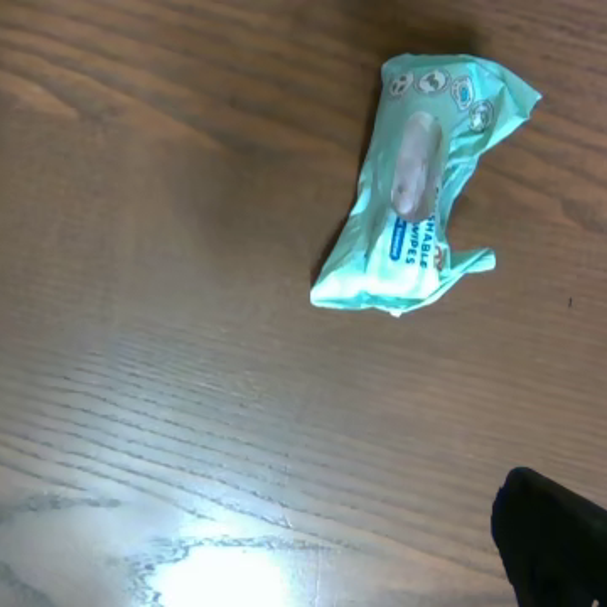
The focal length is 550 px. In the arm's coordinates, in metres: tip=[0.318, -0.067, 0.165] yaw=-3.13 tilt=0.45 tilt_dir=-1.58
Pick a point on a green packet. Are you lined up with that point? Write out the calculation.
Green packet: at (456, 102)
Where the gripper would land: (224, 370)
Gap right in the image ≈ 0.093 m
Gap up in the image ≈ 0.117 m
Image right, in the arm's axes = (cos(yaw), sin(yaw)) = (cos(-3.13), sin(-3.13)) = (-1.000, -0.012)
Image up, in the arm's axes = (-sin(yaw), cos(yaw)) = (0.012, -1.000)
Move = gap right × image right + gap up × image up = 0.093 × (-1.000, -0.012) + 0.117 × (0.012, -1.000) = (-0.092, -0.118) m
New position = tip + move = (0.318, -0.067) + (-0.092, -0.118) = (0.226, -0.185) m
Length of the move = √((-0.092)² + (-0.118)²) = 0.150 m
Lined up (within 0.02 m)? 0.150 ≥ 0.02, so no
